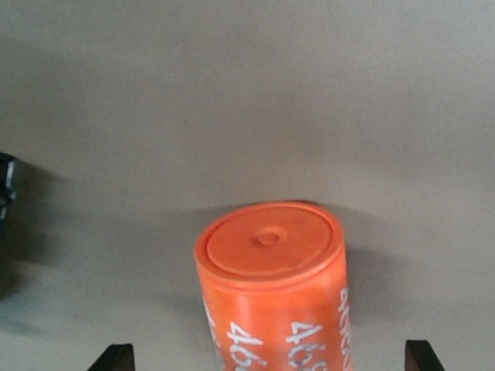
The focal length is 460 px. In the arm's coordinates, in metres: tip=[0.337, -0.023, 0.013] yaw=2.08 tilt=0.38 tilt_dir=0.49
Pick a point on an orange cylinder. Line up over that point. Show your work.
Orange cylinder: at (274, 346)
Spot straight below the gripper: (272, 352)
Gap right in the image ~ 0.003 m
Gap up in the image ~ 0.024 m
Image right, in the arm's axes = (cos(yaw), sin(yaw)) = (cos(2.08), sin(2.08)) = (-0.487, 0.873)
Image up, in the arm's axes = (-sin(yaw), cos(yaw)) = (-0.873, -0.487)
Move = gap right * image right + gap up * image up = 0.003 * (-0.487, 0.873) + 0.024 * (-0.873, -0.487) = (-0.022, -0.009) m
Target = tip + move = (0.337, -0.023) + (-0.022, -0.009) = (0.315, -0.032) m
Distance to move = sqrt((-0.022)**2 + (-0.009)**2) = 0.024 m
Lined up before moving (within 0.02 m)? 0.024 >= 0.02, so no
